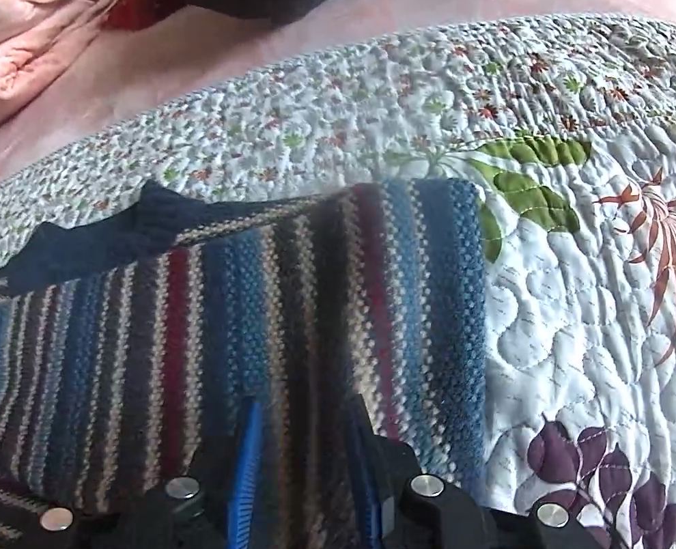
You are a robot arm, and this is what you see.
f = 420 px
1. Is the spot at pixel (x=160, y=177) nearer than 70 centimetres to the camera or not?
Yes.
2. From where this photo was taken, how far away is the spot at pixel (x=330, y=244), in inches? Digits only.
7.4
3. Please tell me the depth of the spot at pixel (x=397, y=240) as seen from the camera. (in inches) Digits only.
6.8
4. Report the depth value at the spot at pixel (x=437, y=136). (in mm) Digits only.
243
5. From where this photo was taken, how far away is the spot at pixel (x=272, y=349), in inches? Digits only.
7.0
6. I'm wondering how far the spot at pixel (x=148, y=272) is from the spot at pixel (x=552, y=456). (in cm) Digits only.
22.2
